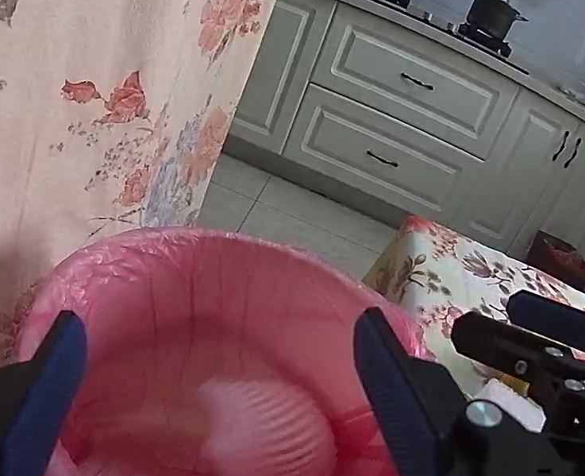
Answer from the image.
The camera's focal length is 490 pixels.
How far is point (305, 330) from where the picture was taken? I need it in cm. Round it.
~36 centimetres
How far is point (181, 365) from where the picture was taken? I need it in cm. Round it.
~38 centimetres
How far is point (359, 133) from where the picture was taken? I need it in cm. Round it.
~181 centimetres
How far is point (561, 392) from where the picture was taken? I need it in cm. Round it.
~14 centimetres
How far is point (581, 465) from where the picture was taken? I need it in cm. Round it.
~7 centimetres
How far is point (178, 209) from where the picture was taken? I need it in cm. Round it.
~64 centimetres
